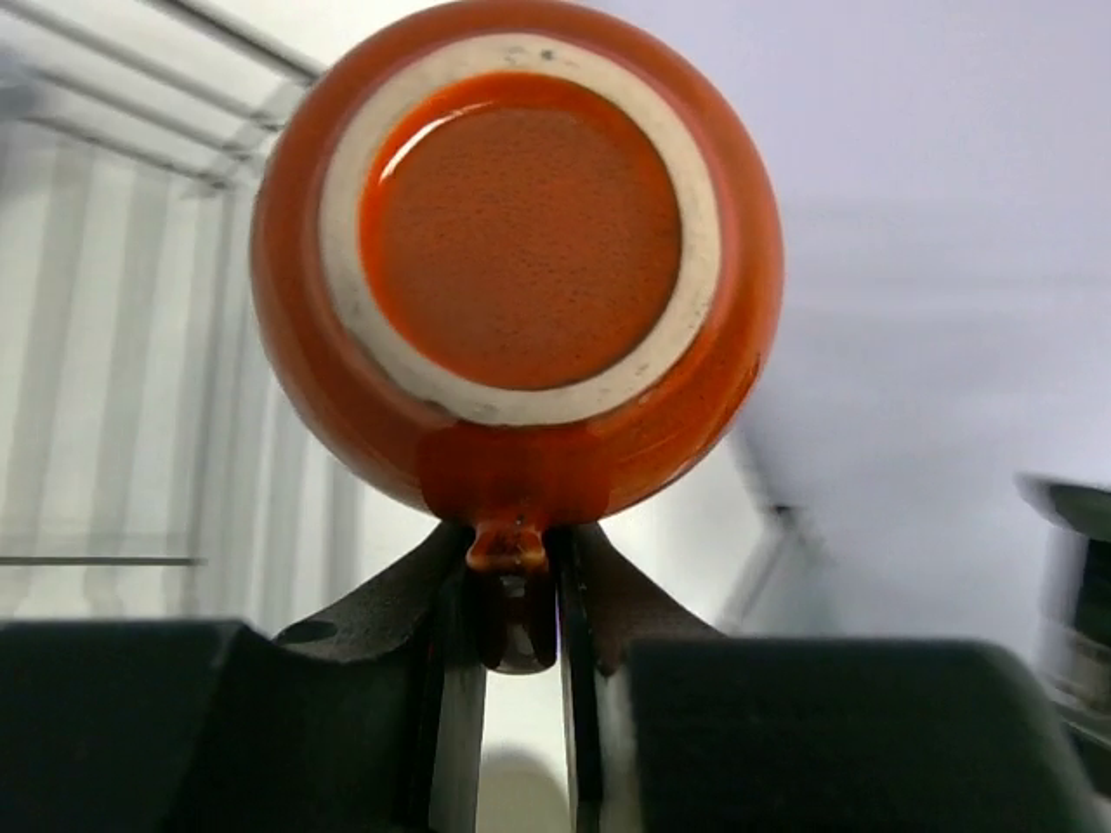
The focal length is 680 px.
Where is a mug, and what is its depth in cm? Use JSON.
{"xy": [518, 250], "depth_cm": 8.9}
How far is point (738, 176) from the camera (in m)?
0.09
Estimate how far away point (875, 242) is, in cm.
57.7
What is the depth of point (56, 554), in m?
0.29
